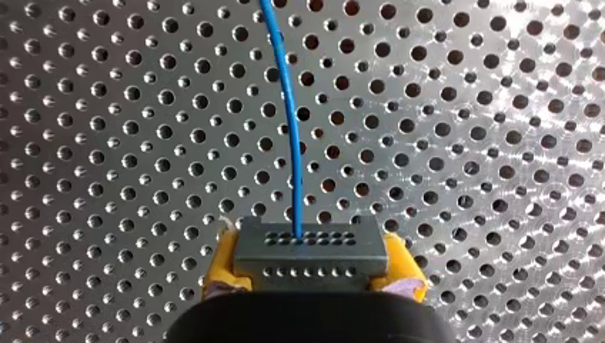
**Question:** Estimate the real-world distance between the grey connector at (311, 250) and the spot at pixel (587, 72).
a) 39cm
b) 21cm
**Answer:** b) 21cm

**Question:** depth from camera for the grey connector at (311, 250)
a) 29cm
b) 18cm
c) 11cm
**Answer:** c) 11cm

**Question:** Straight-line distance, the spot at pixel (502, 103) to the spot at pixel (420, 72)?
a) 5cm
b) 2cm
**Answer:** a) 5cm

